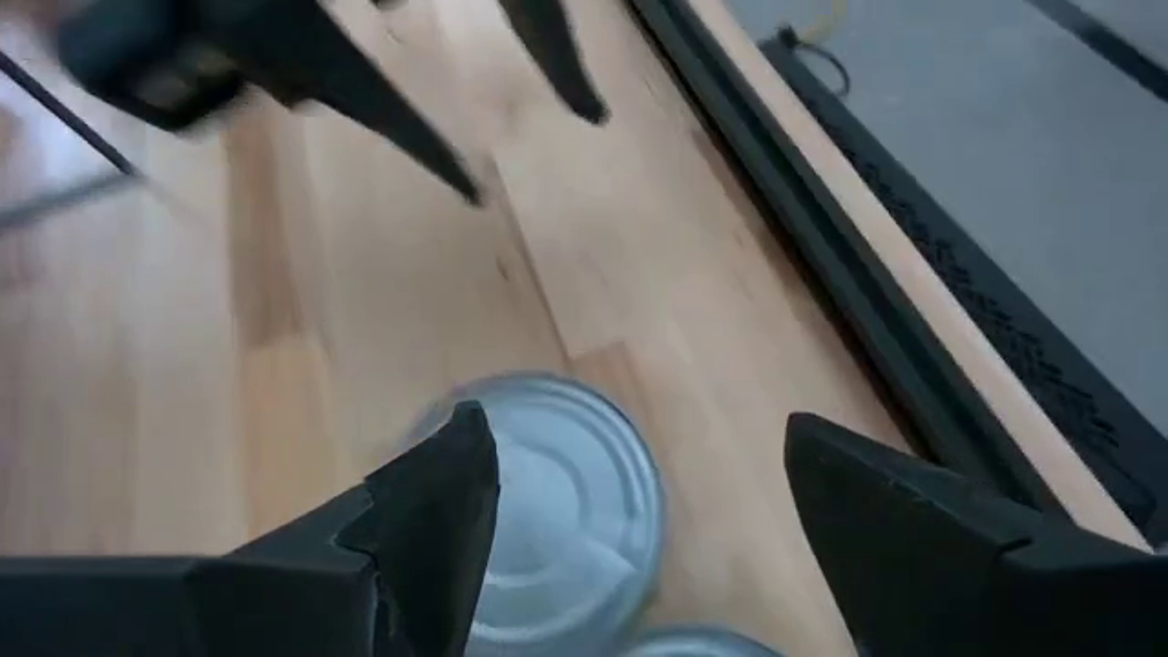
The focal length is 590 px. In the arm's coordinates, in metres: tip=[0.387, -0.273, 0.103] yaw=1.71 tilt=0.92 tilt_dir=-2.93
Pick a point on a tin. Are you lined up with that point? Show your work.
Tin: at (546, 484)
Going straight down, the gripper lands at: (654, 526)
Offset right in the image ≈ -0.031 m
Offset up in the image ≈ 0.013 m
Image right, in the arm's axes = (cos(yaw), sin(yaw)) = (cos(1.71), sin(1.71)) = (-0.139, 0.990)
Image up, in the arm's axes = (-sin(yaw), cos(yaw)) = (-0.990, -0.139)
Move = offset right × image right + offset up × image up = -0.031 × (-0.139, 0.990) + 0.013 × (-0.990, -0.139) = (-0.009, -0.032) m
New position = tip + move = (0.387, -0.273) + (-0.009, -0.032) = (0.378, -0.305) m
Distance to move = √((-0.009)² + (-0.032)²) = 0.033 m
Lined up (within 0.02 m)? 0.033 ≥ 0.02, so no
